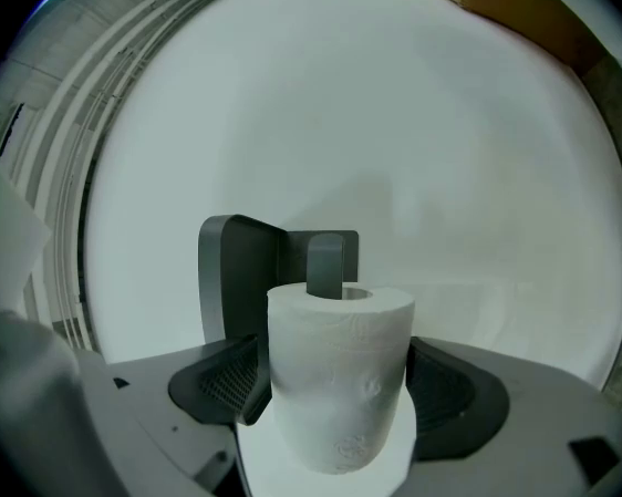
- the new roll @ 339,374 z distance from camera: 5.6 cm
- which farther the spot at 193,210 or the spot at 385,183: the spot at 193,210
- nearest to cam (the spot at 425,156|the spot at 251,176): the spot at 425,156
